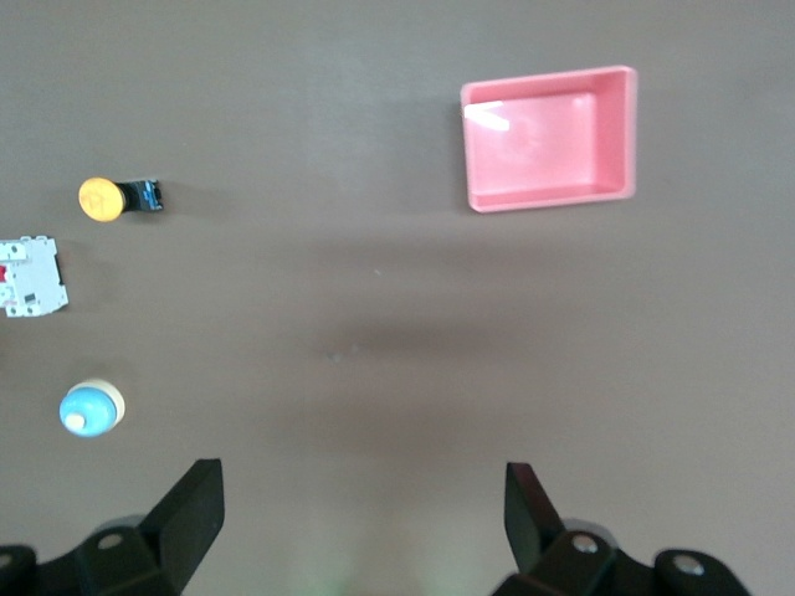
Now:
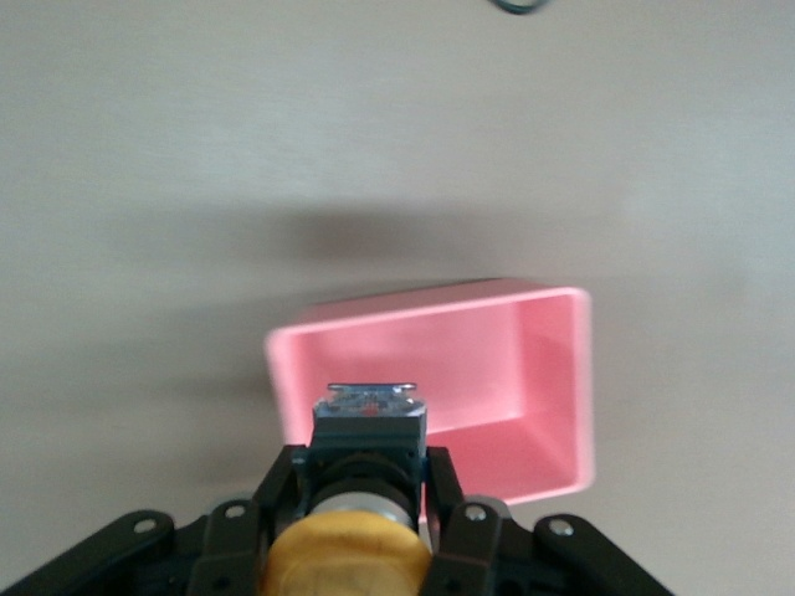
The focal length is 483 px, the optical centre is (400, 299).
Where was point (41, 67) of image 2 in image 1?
out of view
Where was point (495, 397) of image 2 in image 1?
[576, 167]
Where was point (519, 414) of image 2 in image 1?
[592, 180]
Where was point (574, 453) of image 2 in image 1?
[623, 177]
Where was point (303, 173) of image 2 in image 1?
[470, 17]
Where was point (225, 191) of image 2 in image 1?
[426, 28]
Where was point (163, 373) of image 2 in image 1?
[382, 138]
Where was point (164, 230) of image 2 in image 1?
[391, 51]
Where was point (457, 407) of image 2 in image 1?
[552, 172]
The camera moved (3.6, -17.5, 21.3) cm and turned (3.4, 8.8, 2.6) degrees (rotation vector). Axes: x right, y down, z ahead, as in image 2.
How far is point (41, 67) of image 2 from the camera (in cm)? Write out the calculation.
Match in image 1: out of view, so can't triangulate
Estimated depth: about 23.6 cm
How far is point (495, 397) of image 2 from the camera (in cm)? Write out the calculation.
Match in image 1: (576, 167)
Lens distortion: small
Corrected for the turn = (576, 167) rotated by (-3.4, -8.8, -2.6) degrees = (489, 196)
Shift in y = 196 - 397 = -201 px
Pixels from centre = 196 - 299 = -103 px
Depth = (focal length * move down - pixels from centre * move ahead) / shift = (483 * (-17.5) - (-103) * 21.3) / (-201) = (-8452.5 - (-2193.9)) / (-201) = -6258.6 / (-201) = 31.1 cm
